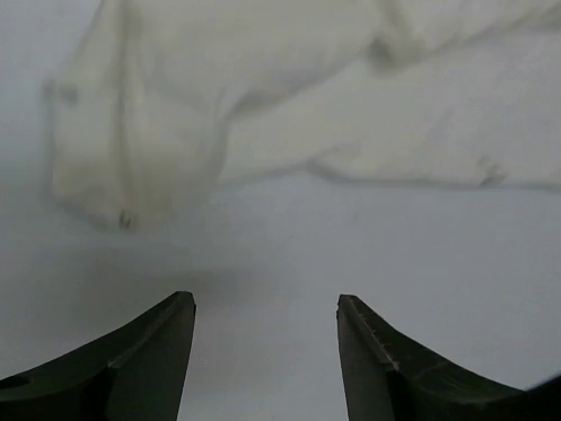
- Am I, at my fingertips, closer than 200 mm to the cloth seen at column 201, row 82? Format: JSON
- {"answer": true}
